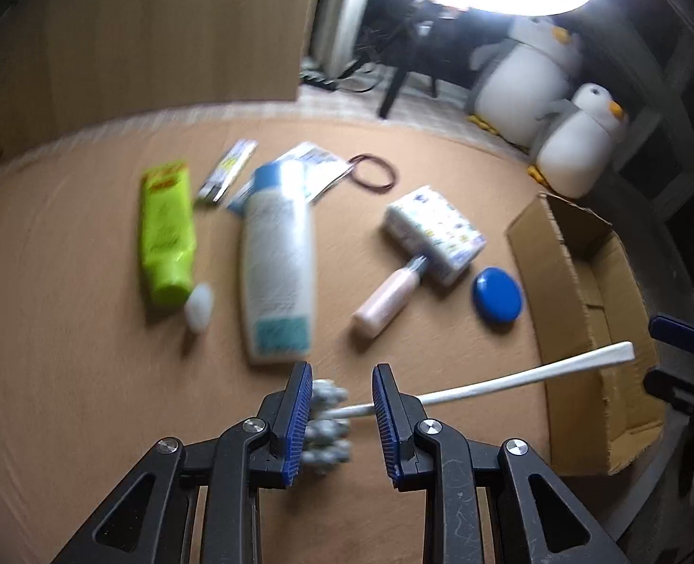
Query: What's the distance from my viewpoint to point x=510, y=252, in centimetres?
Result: Point x=510, y=252 lies at roughly 26.3 cm from the camera.
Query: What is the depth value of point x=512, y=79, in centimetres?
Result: The distance from the camera to point x=512, y=79 is 32.6 cm.
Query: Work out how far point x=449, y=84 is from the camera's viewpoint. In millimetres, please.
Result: The z-distance from the camera to point x=449, y=84 is 445 mm.
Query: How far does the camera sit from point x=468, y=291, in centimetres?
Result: Relative to the camera, point x=468, y=291 sits at a depth of 22.6 cm.
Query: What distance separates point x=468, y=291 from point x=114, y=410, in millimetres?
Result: The 3D distance between point x=468, y=291 and point x=114, y=410 comes to 276 mm.
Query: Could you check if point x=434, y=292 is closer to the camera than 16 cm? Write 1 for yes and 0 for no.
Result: 0
